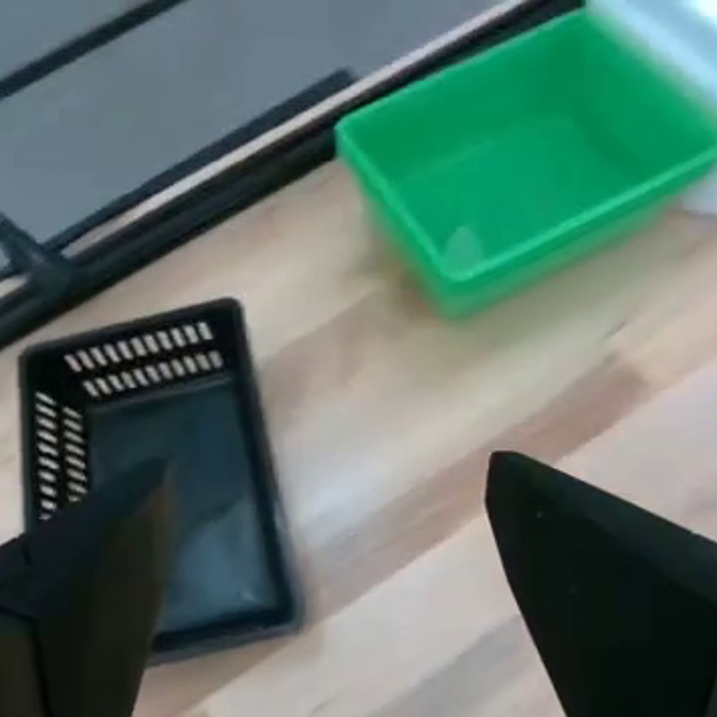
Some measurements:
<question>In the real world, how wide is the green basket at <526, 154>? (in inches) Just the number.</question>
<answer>6.2</answer>
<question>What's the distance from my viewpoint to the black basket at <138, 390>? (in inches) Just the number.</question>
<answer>14.3</answer>
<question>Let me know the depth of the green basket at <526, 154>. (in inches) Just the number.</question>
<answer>14.9</answer>
